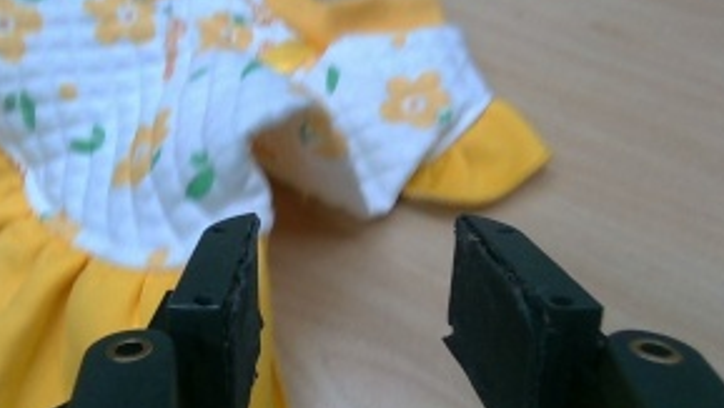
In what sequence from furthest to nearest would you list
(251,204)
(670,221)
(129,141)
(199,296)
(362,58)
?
(362,58)
(670,221)
(129,141)
(251,204)
(199,296)

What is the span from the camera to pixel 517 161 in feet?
0.709

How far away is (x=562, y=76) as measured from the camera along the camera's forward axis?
263mm

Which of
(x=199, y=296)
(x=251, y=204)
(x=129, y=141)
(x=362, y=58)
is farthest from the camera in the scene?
(x=362, y=58)

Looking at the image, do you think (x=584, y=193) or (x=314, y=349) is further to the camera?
(x=584, y=193)

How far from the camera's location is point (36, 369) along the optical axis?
6.11 inches

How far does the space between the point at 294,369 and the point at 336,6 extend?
170 millimetres

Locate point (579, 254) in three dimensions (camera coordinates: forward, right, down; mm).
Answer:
(198, 75, 18)

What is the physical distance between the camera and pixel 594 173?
22.2cm

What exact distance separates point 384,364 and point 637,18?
22.9 centimetres

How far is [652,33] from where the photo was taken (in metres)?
0.282

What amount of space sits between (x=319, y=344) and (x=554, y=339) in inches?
4.53

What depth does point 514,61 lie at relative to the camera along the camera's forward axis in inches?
10.73

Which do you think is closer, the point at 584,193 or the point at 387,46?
the point at 584,193

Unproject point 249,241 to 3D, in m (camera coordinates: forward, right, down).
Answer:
(0.089, -0.019, 0.006)

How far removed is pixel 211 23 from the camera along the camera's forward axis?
26.3 cm

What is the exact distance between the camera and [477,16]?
0.985 ft

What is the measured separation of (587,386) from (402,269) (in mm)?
123

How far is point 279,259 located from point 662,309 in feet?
0.420

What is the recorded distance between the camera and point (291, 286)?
0.191 meters

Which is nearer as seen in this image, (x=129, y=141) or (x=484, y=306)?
(x=484, y=306)

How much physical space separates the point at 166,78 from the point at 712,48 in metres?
0.248

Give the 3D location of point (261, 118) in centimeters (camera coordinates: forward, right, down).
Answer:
(15.5, -2.9, -2.4)
